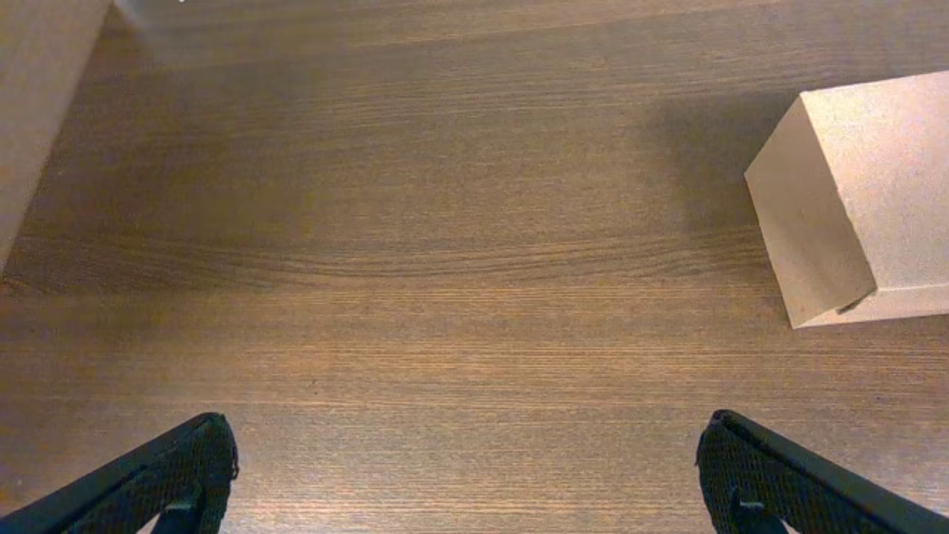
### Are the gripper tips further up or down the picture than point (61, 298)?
down

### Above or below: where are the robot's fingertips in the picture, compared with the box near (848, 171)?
below

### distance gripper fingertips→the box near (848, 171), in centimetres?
30.1

